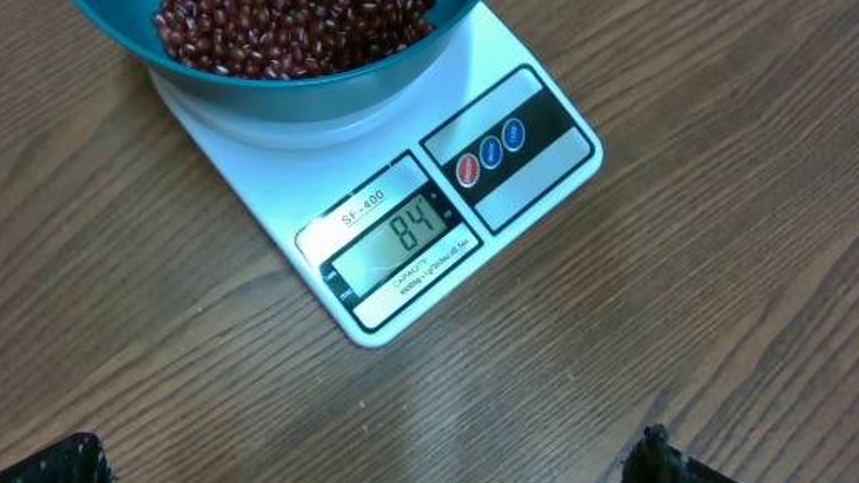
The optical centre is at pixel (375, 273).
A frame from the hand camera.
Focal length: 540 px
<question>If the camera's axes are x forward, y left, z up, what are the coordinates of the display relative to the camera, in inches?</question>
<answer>9.7, -0.6, 0.8</answer>
